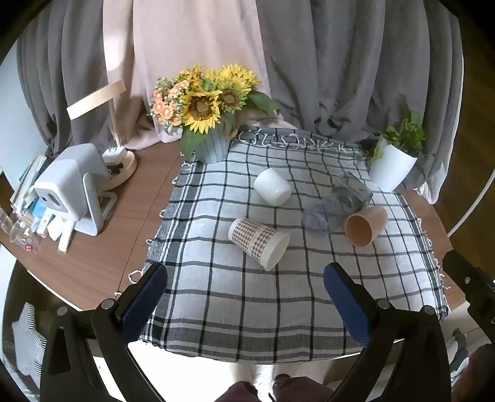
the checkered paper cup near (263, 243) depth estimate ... 0.296 metres
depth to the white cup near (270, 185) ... 0.397 metres
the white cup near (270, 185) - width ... 0.083 metres
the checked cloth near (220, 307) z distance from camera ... 0.281 metres
